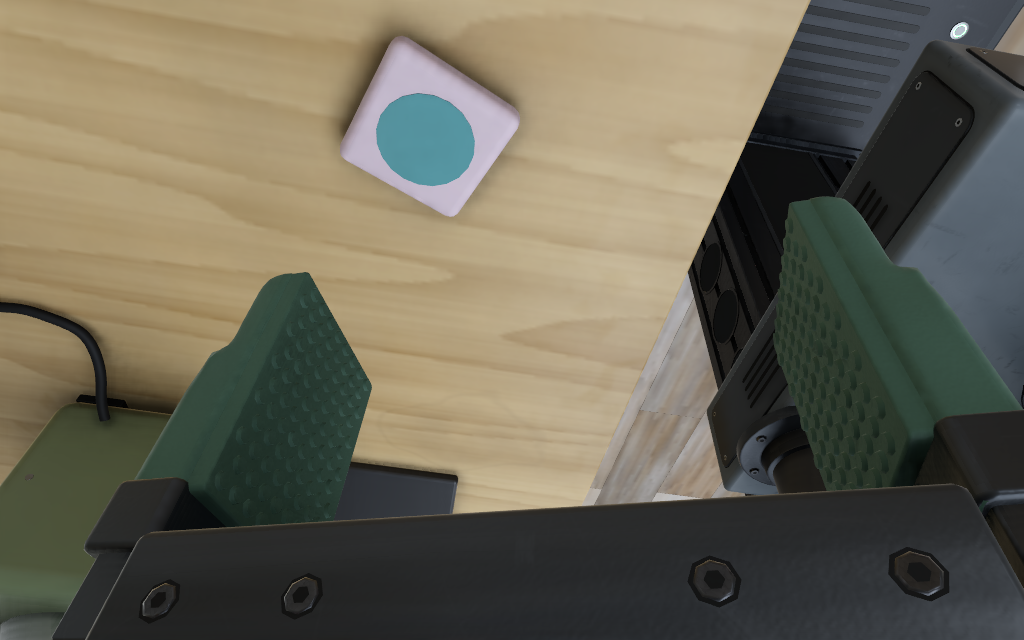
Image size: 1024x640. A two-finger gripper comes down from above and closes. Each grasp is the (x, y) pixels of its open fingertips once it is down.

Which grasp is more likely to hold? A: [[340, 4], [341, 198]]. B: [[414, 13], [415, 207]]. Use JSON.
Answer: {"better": "B", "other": "slips"}

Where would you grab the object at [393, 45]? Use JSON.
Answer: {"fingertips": [[341, 74], [509, 176]]}

